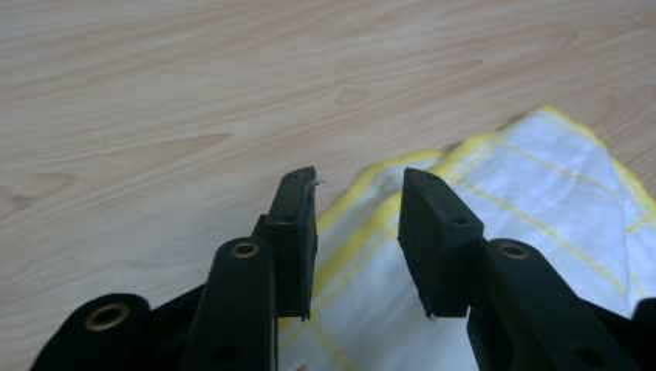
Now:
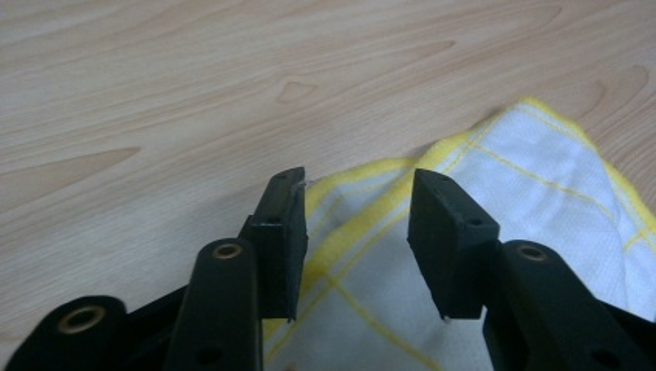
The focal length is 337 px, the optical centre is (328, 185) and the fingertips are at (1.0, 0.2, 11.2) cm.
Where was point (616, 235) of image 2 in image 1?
[619, 210]
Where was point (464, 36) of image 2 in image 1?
[491, 56]
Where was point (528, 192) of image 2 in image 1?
[545, 177]
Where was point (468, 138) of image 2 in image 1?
[494, 136]
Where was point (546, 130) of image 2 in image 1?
[562, 131]
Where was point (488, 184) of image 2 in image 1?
[512, 169]
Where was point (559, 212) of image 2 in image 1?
[571, 192]
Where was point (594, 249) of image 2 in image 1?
[601, 218]
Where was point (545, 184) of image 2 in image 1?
[560, 172]
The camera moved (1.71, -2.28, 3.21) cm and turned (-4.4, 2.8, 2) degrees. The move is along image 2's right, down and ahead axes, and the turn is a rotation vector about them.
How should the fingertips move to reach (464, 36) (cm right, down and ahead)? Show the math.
In image 1: (491, 56)
Lens distortion: small
Without the rotation = (491, 56) rotated by (4.4, -2.8, -2) degrees = (471, 23)
Parallax in y = 23 − 36 = -13 px
Pixels from centre = 23 − 185 = -162 px
Depth = (focal length × move down − pixels from centre × move ahead) ÷ parallax = (337 × (-2.28) − (-162) × 3.21) ÷ (-13) = (-768.36 − (-520.02)) ÷ (-13) = -248.34 ÷ (-13) = 19.1 cm
Right of the camera ≈ 7.8 cm
Down from the camera ≈ -8.6 cm
Offset = (right, down, depth) − fingertips = (7.8, -8.6, 19.1) − (1.0, 0.2, 11.2) = (6.8, -8.8, 7.9) cm
Would closing now pinch that exact spot? no
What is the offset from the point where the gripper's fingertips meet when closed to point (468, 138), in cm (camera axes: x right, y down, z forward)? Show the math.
In image 1: (494, 136)
Lens distortion: small
Without the rotation = (494, 136) rotated by (4.4, -2.8, -2) degrees = (474, 105)
Parallax in y = 105 − 138 = -33 px
Pixels from centre = 105 − 185 = -80 px
Depth = (focal length × move down − pixels from centre × move ahead) ÷ parallax = (337 × (-2.28) − (-80) × 3.21) ÷ (-33) = (-768.36 − (-256.8)) ÷ (-33) = -511.56 ÷ (-33) = 15.5 cm
Right of the camera = (x − centre x) × depth ÷ focal length = (468 − 328) × 15.5 ÷ 337 = 6.4 cm
Down from the camera = (y − centre y) × depth ÷ focal length = (138 − 185) × 15.5 ÷ 337 = -2.2 cm
Offset = (right, down, depth) − fingertips = (6.4, -2.2, 15.5) − (1.0, 0.2, 11.2) = (5.4, -2.4, 4.3) cm
Would closing now pinch that exact spot? no
